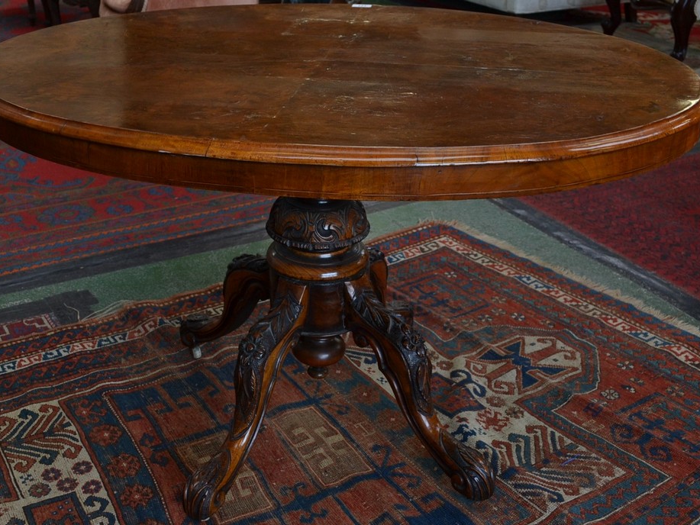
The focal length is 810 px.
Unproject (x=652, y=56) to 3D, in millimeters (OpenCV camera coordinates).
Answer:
(513, -351, 1386)

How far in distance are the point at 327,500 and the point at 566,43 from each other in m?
0.90

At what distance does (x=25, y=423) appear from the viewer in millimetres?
1507

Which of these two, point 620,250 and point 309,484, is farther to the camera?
point 620,250

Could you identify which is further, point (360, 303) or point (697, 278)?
point (697, 278)

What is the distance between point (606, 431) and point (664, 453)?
105mm

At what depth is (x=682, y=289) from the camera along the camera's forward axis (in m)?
2.02

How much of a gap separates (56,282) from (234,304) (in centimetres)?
65

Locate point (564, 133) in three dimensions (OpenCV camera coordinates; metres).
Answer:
(0.26, -0.16, 0.98)

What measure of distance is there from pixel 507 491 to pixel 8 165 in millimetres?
2117

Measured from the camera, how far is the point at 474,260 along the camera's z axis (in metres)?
2.14

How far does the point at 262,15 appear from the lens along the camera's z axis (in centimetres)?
169

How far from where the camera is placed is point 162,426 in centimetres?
150

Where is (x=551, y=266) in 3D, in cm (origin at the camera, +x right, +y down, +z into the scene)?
(52, 1, 212)

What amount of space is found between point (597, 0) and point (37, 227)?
10.7 ft

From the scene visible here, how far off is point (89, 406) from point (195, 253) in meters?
0.69

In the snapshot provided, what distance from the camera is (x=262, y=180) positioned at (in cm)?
93

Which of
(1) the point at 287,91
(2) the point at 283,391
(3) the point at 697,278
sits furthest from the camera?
(3) the point at 697,278

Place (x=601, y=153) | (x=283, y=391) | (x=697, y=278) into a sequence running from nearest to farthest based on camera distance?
1. (x=601, y=153)
2. (x=283, y=391)
3. (x=697, y=278)

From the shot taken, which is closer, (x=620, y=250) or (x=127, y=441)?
(x=127, y=441)

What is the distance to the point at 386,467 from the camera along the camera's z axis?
55.4 inches

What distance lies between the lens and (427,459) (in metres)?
1.43

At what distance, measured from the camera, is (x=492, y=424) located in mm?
1523
